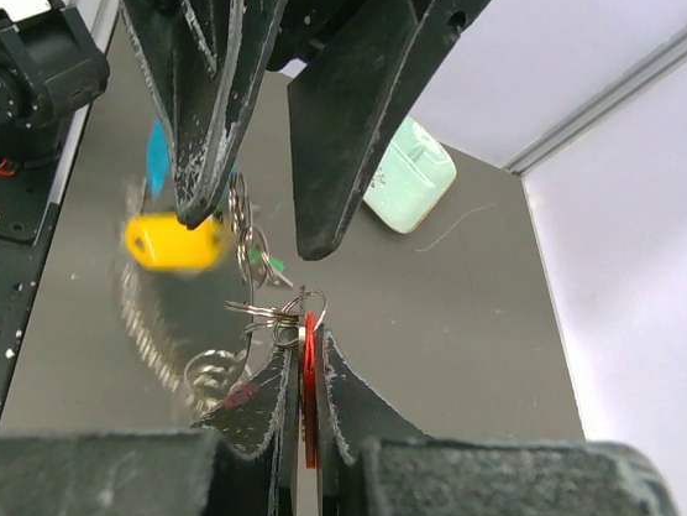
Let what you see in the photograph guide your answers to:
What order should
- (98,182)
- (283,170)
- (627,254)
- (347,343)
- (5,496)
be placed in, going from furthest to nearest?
(627,254) > (283,170) > (347,343) > (98,182) > (5,496)

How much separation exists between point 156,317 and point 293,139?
32.7 centimetres

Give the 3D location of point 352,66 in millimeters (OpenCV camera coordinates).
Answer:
(3, -60, 153)

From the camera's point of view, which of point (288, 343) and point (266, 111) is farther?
point (266, 111)

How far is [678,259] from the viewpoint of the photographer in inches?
26.50

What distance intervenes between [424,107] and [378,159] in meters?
0.72

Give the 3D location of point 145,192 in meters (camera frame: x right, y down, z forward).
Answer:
(-0.202, -0.067, 0.485)

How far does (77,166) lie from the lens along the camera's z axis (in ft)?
1.52

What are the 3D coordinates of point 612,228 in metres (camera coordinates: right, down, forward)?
(0.417, -0.046, 0.767)

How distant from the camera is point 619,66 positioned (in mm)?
768

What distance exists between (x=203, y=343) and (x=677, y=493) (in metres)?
0.61

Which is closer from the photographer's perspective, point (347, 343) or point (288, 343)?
point (288, 343)

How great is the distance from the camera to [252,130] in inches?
24.01

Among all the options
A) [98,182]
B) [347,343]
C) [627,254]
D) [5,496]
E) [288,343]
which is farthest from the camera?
[627,254]

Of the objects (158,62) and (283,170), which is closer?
(158,62)

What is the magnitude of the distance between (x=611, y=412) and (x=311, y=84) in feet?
2.35

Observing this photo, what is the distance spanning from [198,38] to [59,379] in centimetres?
34.6

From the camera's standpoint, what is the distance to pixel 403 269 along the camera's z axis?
0.64 metres

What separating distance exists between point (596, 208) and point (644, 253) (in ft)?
0.38

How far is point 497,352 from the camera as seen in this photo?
66.8cm

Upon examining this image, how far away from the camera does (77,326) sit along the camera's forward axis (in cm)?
39.9

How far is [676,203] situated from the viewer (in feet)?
2.28

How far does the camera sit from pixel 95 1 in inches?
22.29
